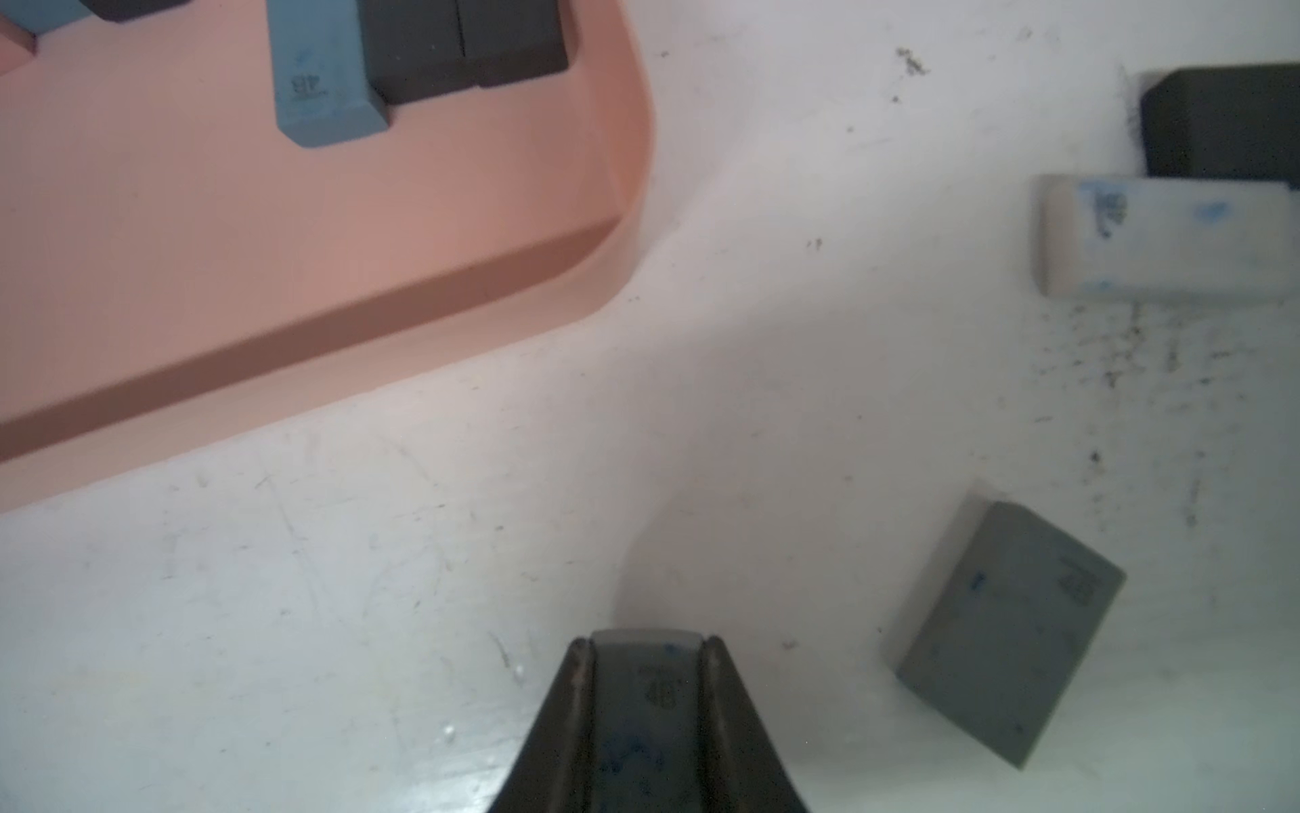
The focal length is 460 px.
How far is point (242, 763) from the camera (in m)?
0.112
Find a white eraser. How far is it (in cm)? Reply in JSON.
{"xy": [1139, 238], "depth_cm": 10.1}
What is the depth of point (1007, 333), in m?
0.110
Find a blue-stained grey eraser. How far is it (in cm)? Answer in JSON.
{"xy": [331, 108], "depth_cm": 11.4}
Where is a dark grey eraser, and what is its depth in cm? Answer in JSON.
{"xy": [990, 662], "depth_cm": 9.5}
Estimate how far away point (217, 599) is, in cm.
11.7
